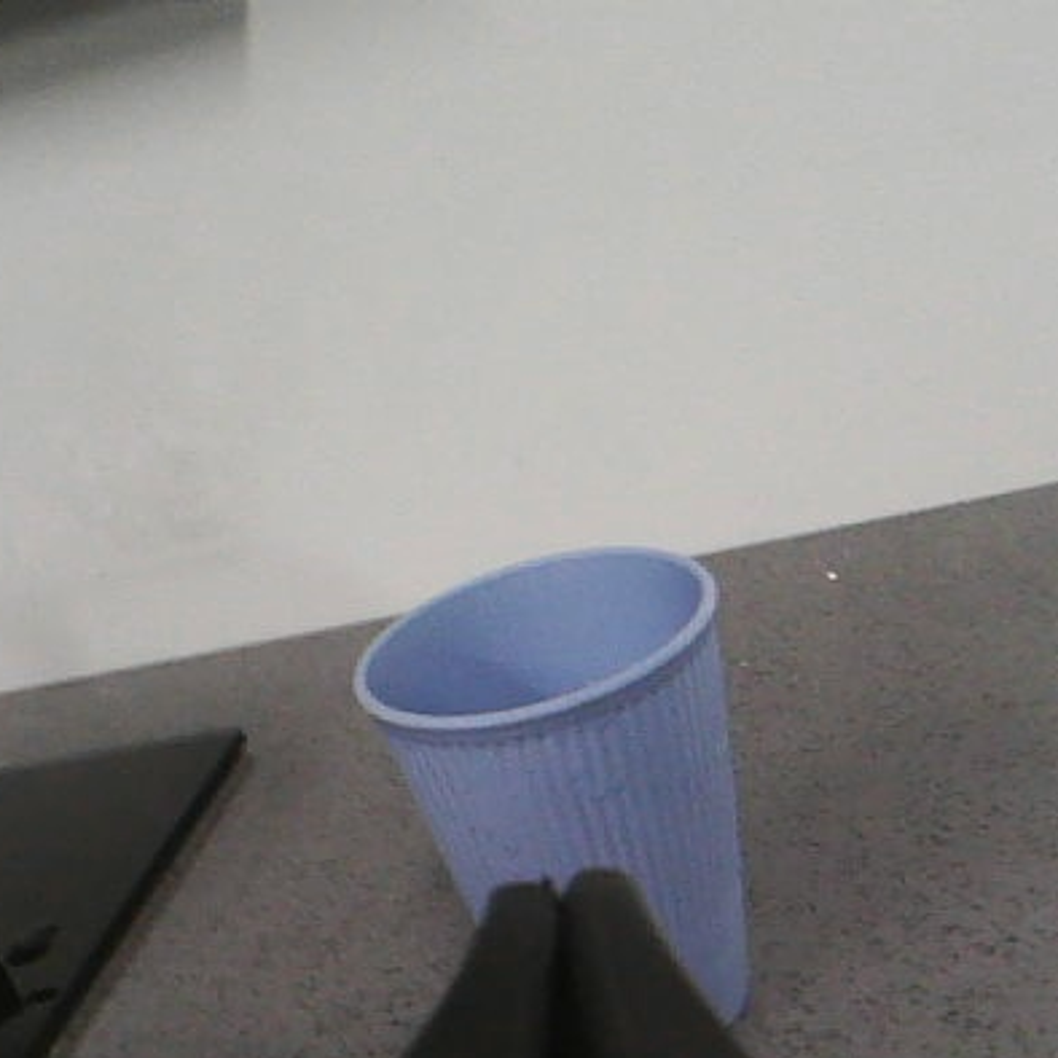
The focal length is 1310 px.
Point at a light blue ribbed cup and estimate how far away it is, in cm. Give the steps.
Pixel: (600, 766)
Edges: (423, 807), (730, 778)
Apparent size = sqrt((730 - 423)^2 + (807 - 778)^2) = 308 px
Real size ≈ 6.7 cm
Distance from the camera = focal length * real size / apparent size = 1310 * 6.7 / 308 = 28.5 cm
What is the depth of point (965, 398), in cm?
54.5
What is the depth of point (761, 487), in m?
0.571
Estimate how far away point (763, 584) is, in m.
0.537
